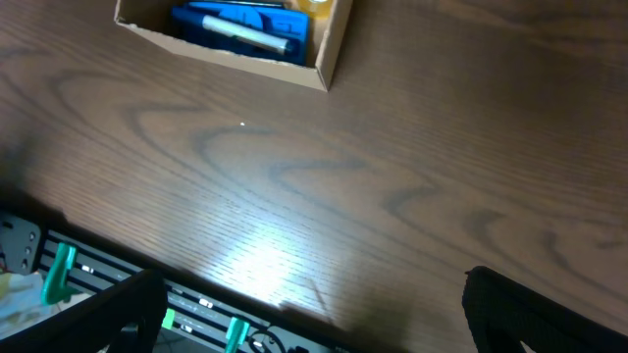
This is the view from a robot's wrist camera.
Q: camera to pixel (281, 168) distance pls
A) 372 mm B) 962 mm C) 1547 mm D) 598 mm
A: A) 372 mm
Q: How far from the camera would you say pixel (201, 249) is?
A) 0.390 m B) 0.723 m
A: A) 0.390 m
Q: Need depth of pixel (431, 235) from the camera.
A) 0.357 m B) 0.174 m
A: A) 0.357 m
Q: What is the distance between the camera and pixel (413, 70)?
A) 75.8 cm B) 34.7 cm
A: B) 34.7 cm
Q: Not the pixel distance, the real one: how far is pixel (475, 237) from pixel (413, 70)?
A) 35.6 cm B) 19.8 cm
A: B) 19.8 cm
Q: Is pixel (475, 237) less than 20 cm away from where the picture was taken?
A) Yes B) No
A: B) No
